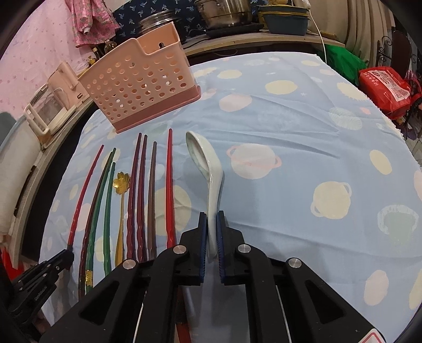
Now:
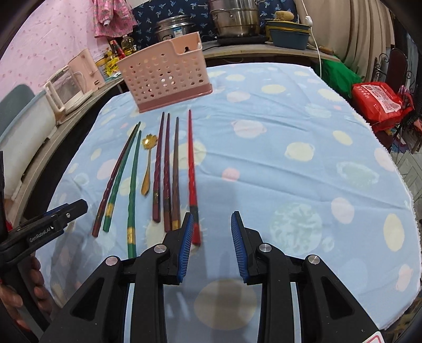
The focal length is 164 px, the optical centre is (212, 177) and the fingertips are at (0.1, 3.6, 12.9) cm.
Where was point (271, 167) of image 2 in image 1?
[291, 238]
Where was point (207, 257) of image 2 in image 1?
out of view
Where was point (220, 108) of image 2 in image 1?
[210, 125]
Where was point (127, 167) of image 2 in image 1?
[100, 219]
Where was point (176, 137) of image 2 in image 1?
[151, 178]
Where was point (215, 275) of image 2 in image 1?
out of view
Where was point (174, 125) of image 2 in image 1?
[151, 157]
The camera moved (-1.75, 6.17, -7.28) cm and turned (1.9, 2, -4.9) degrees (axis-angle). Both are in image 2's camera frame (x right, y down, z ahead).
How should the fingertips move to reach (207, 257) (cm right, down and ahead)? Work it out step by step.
Same point in image 1: out of view, so can't triangulate
Depth ≈ 13.2 cm
Right of the camera ≈ -0.4 cm
Down from the camera ≈ 7.0 cm
From the fingertips = (right, down, depth) - fingertips = (-0.4, 7.0, 13.2) - (0.1, 3.6, 12.9) = (-0.5, 3.4, 0.3) cm
Would the fingertips close on that exact spot? no
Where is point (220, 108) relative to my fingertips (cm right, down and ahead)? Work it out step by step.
Same point in image 1: (210, 125)
Lens distortion: too large to triangulate
Depth ≈ 27.0 cm
Right of the camera ≈ 1.4 cm
Down from the camera ≈ -12.0 cm
From the fingertips = (right, down, depth) - fingertips = (1.4, -12.0, 27.0) - (0.1, 3.6, 12.9) = (1.3, -15.6, 14.1) cm
Would the fingertips close on that exact spot? no
